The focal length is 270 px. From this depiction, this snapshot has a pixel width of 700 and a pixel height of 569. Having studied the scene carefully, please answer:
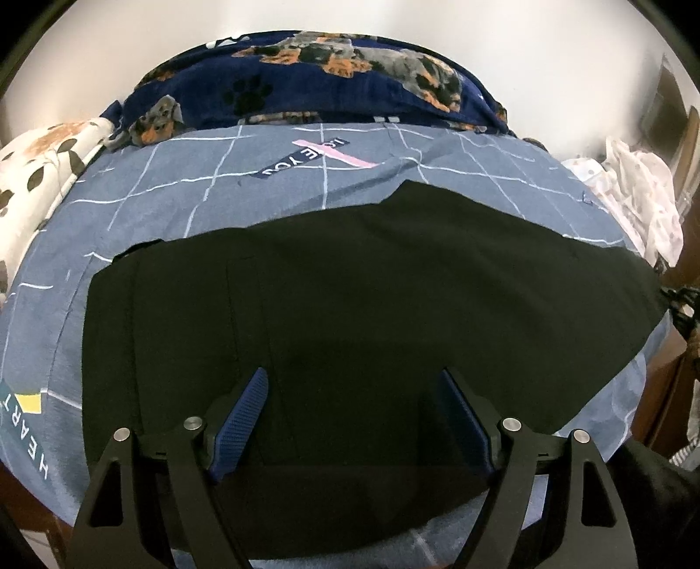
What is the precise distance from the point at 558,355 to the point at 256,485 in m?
0.211

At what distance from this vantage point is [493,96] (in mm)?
503

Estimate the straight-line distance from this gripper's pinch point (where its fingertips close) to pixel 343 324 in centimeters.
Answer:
2.4

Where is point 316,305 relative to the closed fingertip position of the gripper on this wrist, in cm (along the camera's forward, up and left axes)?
(1.6, 3.0, 1.9)

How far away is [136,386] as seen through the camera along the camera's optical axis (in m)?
0.097

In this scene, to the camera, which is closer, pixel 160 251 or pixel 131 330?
pixel 131 330

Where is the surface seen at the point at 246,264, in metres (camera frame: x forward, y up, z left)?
(0.151, 0.019, 0.062)

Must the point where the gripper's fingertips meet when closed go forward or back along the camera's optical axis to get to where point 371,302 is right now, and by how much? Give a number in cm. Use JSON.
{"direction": "forward", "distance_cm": 2.5}

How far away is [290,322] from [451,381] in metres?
0.084

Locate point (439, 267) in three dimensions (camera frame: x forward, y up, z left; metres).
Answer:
(0.181, 0.020, -0.062)

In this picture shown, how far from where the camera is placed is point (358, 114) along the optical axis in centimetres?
35.8

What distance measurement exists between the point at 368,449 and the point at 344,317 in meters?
0.071

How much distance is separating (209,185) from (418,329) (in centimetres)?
24.2

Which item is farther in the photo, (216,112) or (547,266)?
(216,112)

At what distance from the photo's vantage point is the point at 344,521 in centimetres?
8.4

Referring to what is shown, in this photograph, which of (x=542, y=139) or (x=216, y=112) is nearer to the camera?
(x=216, y=112)

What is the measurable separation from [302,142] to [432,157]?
0.173 meters

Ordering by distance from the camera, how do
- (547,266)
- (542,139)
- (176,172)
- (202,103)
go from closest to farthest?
(547,266), (176,172), (202,103), (542,139)

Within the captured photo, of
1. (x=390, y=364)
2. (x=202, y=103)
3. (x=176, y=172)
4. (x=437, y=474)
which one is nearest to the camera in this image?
(x=437, y=474)

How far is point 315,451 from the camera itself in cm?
10.5

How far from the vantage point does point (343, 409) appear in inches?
4.65

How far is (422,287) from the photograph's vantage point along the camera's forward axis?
0.169m

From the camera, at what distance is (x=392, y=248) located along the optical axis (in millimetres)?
182

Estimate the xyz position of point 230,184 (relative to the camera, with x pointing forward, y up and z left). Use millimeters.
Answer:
(235, 113, 122)

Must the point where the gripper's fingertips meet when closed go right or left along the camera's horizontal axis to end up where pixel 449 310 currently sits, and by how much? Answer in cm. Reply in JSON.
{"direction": "right", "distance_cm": 6.3}

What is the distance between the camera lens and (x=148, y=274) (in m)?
0.130

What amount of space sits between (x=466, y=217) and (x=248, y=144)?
0.279 m
